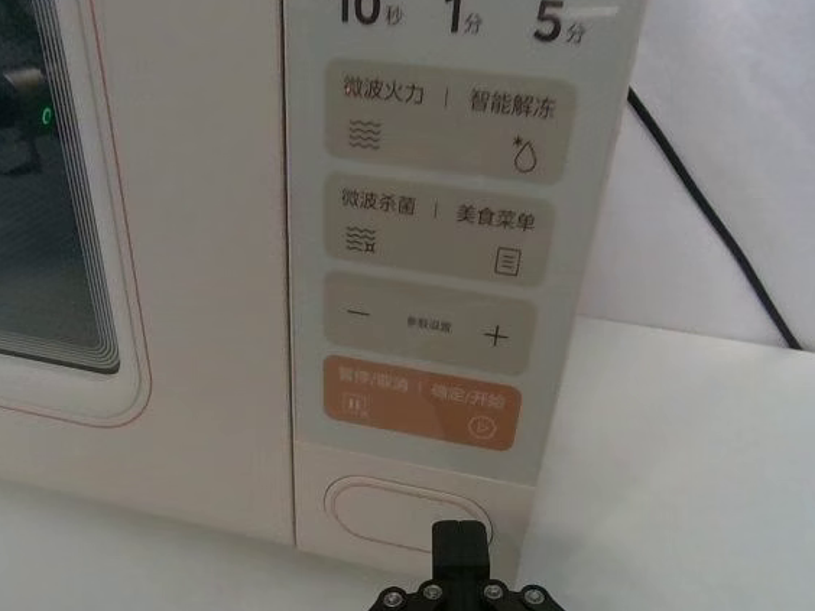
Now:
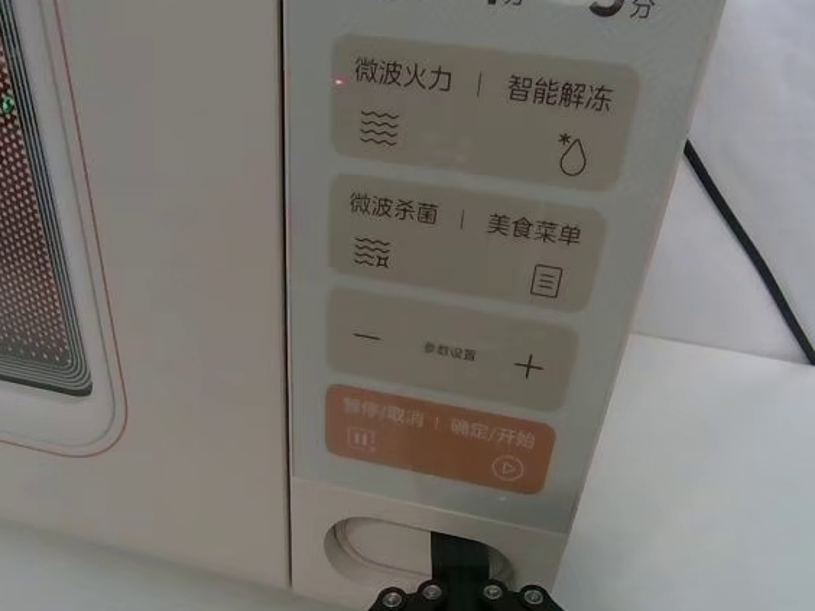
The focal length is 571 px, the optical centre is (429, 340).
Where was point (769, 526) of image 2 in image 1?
[745, 494]
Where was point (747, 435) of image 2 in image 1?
[727, 413]
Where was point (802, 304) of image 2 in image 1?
[778, 290]
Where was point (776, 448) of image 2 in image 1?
[754, 425]
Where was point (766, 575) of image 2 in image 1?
[741, 537]
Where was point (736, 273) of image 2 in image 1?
[715, 262]
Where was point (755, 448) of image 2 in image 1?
[733, 425]
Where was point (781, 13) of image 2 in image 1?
[747, 17]
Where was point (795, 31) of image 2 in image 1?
[761, 33]
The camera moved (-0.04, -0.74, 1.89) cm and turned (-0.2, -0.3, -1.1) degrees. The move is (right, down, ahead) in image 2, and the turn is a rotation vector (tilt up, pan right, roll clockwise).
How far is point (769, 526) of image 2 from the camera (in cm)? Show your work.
In image 1: (745, 494)
Lens distortion: small
Corrected for the turn = (745, 494) rotated by (0.2, 0.3, 1.1) degrees = (746, 498)
Parallax in y = 498 − 526 = -28 px
Pixels from centre = 498 − 340 = 158 px
Depth = (focal length × move down − pixels from centre × move ahead) / parallax = (571 × (-0.74) − 158 × 1.89) / (-28) = (-422.54 − 298.62) / (-28) = -721.16 / (-28) = 25.8 cm
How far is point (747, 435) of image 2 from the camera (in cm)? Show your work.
In image 1: (727, 413)
Lens distortion: small
Corrected for the turn = (727, 413) rotated by (0.2, 0.3, 1.1) degrees = (729, 417)
Parallax in x = 729 − 747 = -18 px
Pixels from centre = 729 − 429 = 300 px
Depth = (focal length × move right − pixels from centre × move ahead) / parallax = (571 × (-0.04) − 300 × 1.89) / (-18) = (-22.84 − 567) / (-18) = -589.84 / (-18) = 32.8 cm
